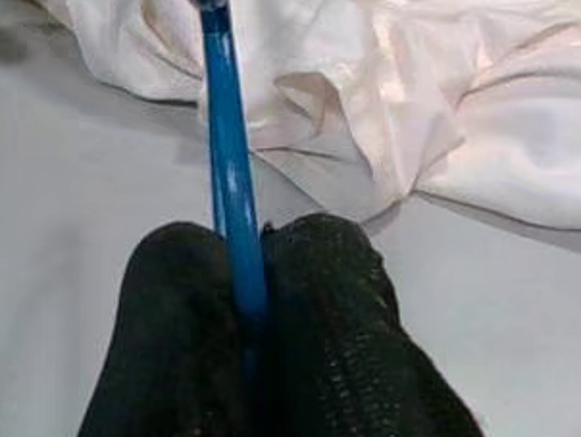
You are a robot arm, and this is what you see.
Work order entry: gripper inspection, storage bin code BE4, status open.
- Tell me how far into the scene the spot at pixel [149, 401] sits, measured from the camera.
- 6.3 cm
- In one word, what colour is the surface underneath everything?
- Grey
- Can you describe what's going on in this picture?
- Two dark, textured gripper fingers reach up from the bottom of the view with a slim, shiny blue stick-like object between them. Behind them is a plain pale surface, with a crumpled whitish cloth spread across the top.
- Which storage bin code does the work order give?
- The work order gives storage bin code BE4.
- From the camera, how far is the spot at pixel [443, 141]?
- 32.6 cm
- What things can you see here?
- I can see a shiny blue rod, a crumpled pale cloth and two dark gripper fingers.
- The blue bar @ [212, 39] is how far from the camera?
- 8.7 cm
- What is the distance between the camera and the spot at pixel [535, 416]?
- 25.9 cm
